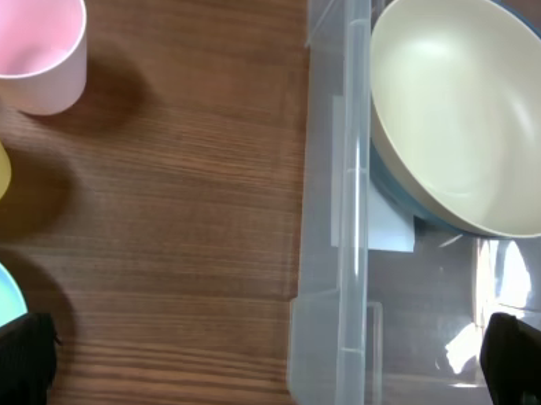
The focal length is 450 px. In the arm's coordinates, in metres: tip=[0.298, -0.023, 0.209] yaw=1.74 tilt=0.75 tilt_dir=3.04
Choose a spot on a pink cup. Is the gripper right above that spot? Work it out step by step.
Pink cup: at (11, 44)
Going straight down, the gripper lands at: (189, 305)
Error right in the image ~ -0.131 m
Error up in the image ~ 0.171 m
Image right, in the arm's axes = (cos(yaw), sin(yaw)) = (cos(1.74), sin(1.74)) = (-0.168, 0.986)
Image up, in the arm's axes = (-sin(yaw), cos(yaw)) = (-0.986, -0.168)
Move = error right * image right + error up * image up = -0.131 * (-0.168, 0.986) + 0.171 * (-0.986, -0.168) = (-0.147, -0.158) m
New position = tip + move = (0.298, -0.023) + (-0.147, -0.158) = (0.151, -0.181) m
Length of the move = sqrt((-0.147)**2 + (-0.158)**2) = 0.216 m
Lined up (within 0.02 m)? 0.216 >= 0.02, so no
